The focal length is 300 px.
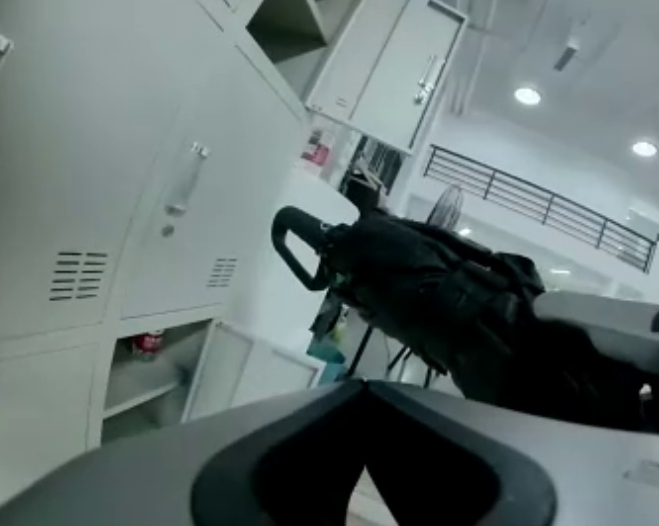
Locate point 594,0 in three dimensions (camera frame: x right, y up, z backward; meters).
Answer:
(3.156, 3.167, -1.983)

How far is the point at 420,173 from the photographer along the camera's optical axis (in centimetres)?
562.5

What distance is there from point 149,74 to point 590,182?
24.035 ft

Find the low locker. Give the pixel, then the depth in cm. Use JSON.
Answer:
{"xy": [151, 362], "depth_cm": 67.5}

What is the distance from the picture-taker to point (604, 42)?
243.4cm

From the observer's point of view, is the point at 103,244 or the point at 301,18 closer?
the point at 103,244

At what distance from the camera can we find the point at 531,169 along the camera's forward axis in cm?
513.4

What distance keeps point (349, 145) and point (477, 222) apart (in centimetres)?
469.5

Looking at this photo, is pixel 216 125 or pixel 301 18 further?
pixel 301 18

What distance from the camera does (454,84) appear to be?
492.9 centimetres

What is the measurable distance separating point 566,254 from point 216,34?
22.886ft

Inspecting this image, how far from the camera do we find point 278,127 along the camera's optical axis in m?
0.525

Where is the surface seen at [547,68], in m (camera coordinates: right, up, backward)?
(3.489, 3.152, -3.510)

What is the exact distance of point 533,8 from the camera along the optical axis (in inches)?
104.53

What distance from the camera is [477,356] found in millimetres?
137

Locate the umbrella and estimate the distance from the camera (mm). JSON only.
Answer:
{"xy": [485, 303], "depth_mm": 142}

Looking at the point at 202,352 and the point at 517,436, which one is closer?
the point at 517,436

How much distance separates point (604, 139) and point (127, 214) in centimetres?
701.5

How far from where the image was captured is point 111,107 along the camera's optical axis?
249mm
